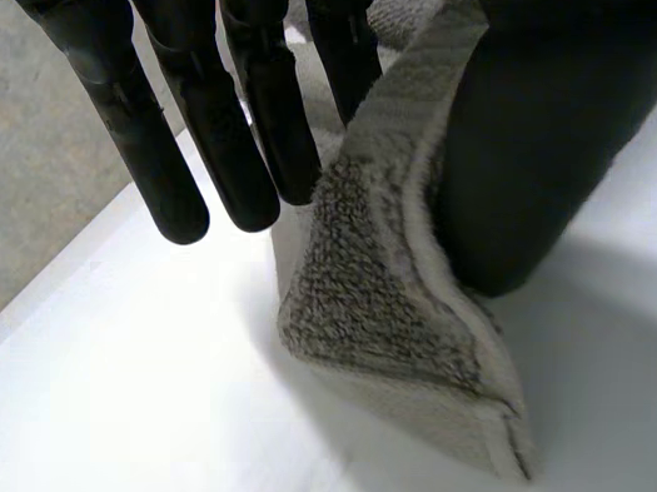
Prompt: Which is the closer of the two, the surface at <83, 115> or the surface at <570, 461>?
Response: the surface at <570, 461>

Prompt: Which is the closer of the two, the surface at <167, 377> or the surface at <54, 420>?
Response: the surface at <167, 377>

Prompt: Which is the closer of the two, the surface at <635, 371> or the surface at <548, 302>?
Response: the surface at <635, 371>

